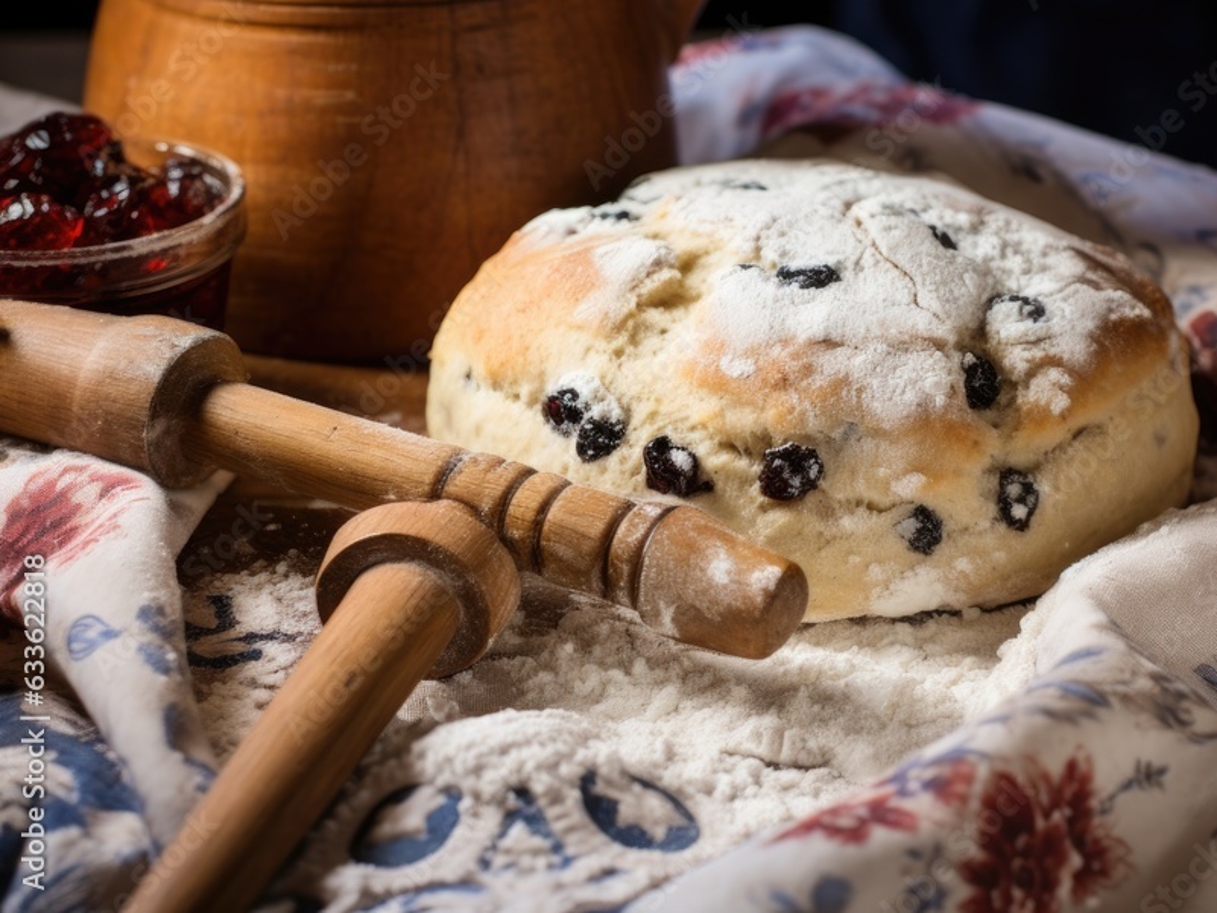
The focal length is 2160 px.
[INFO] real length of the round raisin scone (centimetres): 12
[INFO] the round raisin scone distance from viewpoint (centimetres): 35
